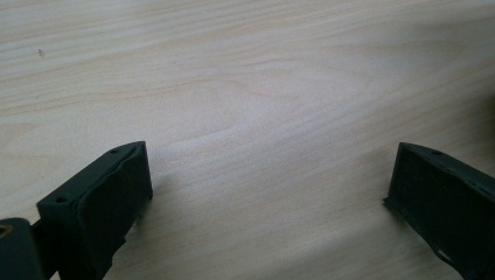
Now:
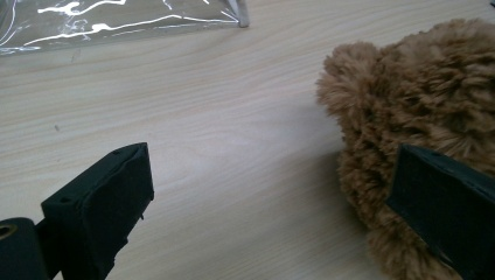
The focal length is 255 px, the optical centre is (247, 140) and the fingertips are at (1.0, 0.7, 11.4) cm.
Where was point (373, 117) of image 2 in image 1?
out of view
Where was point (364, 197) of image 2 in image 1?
out of view
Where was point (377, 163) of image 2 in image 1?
out of view
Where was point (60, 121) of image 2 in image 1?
[46, 44]
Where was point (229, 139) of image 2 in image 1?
[301, 70]
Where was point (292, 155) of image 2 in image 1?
[413, 98]
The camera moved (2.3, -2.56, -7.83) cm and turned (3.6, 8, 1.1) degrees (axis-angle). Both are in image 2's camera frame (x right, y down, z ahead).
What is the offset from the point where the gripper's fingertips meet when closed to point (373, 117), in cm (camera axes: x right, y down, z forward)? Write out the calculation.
Same point in image 1: out of view, so can't triangulate
Depth by eye ≈ 12.7 cm
Right of the camera = (x - centre x) · depth / focal length = (373 - 247) · 12.7 / 255 = 6.3 cm
Down from the camera = (y - centre y) · depth / focal length = (117 - 140) · 12.7 / 255 = -1.1 cm
From the fingertips = (right, down, depth) - fingertips = (6.3, -1.1, 12.7) - (1.0, 0.7, 11.4) = (5.3, -1.8, 1.3) cm
Between the fingers? no
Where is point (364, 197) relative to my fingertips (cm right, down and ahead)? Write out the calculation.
Same point in image 1: out of view, so can't triangulate
Depth by eye ≈ 14.2 cm
Right of the camera = (x - centre x) · depth / focal length = (364 - 247) · 14.2 / 255 = 6.5 cm
Down from the camera = (y - centre y) · depth / focal length = (197 - 140) · 14.2 / 255 = 3.2 cm
From the fingertips = (right, down, depth) - fingertips = (6.5, 3.2, 14.2) - (1.0, 0.7, 11.4) = (5.5, 2.5, 2.8) cm
Between the fingers? no
